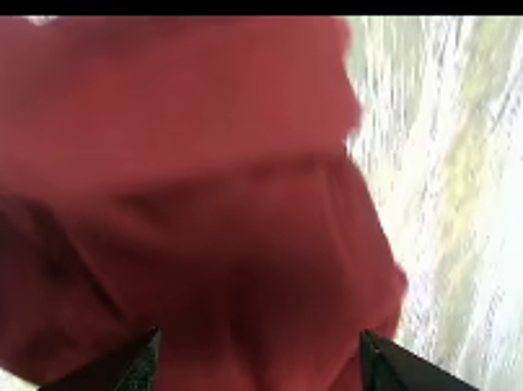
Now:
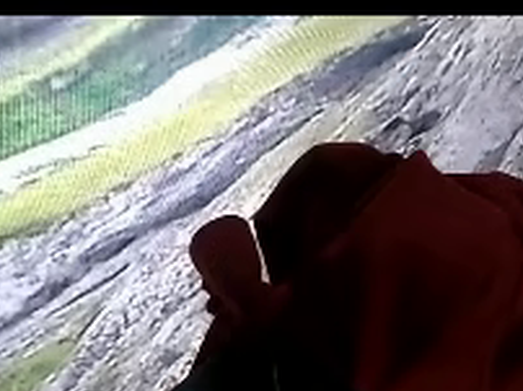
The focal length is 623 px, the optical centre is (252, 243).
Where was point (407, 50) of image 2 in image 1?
out of view
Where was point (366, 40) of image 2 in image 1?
out of view
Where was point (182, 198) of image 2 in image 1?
out of view
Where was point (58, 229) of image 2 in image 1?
out of view
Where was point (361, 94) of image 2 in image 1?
out of view
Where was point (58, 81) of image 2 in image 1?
out of view
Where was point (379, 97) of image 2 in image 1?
out of view
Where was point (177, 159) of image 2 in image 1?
out of view
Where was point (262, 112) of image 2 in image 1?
out of view
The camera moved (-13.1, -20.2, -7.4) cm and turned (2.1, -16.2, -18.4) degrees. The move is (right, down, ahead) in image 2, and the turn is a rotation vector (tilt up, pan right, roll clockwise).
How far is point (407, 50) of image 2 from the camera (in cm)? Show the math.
Match in image 1: out of view, so can't triangulate
Depth by eye ~ 23.3 cm
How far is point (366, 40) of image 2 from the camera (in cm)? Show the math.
Match in image 1: out of view, so can't triangulate
Depth by eye ~ 22.7 cm
